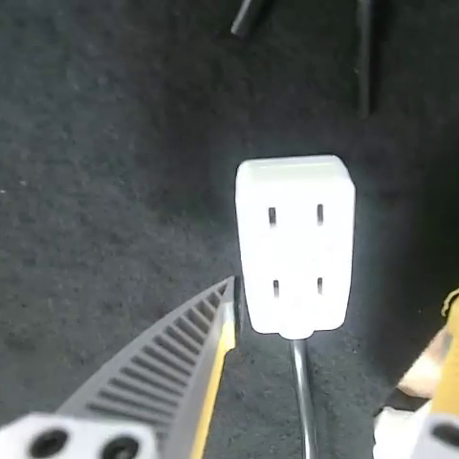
Q1. I'm curious how long the white two-prong plug is.
A. 33 mm B. 54 mm
A1. B

Q2. How wide should I open the fingers to get around the white two-prong plug?
A. 61 mm B. 30 mm C. 15 mm
A2. B

